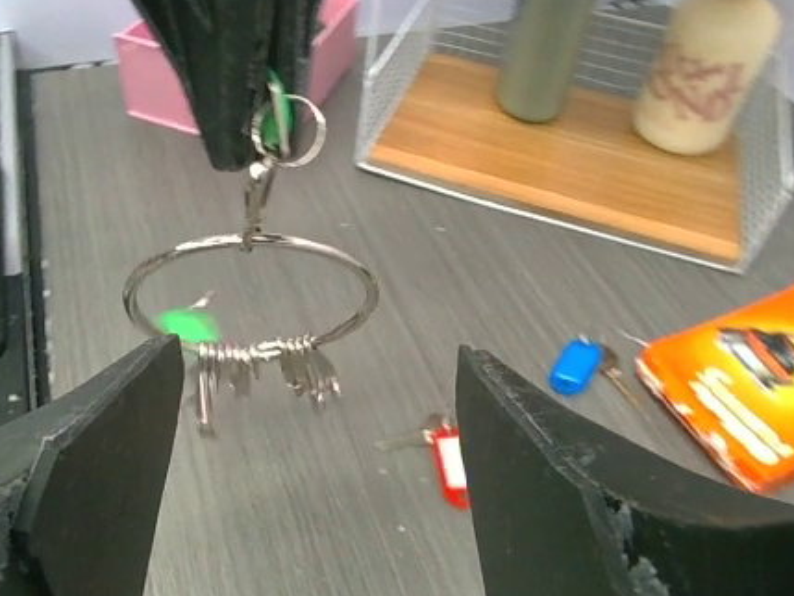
The answer for where the red-tagged key is vertically in the image relative to the blue tag is down.
Moving the blue tag over to the red-tagged key requires a horizontal shift in the frame to the left.
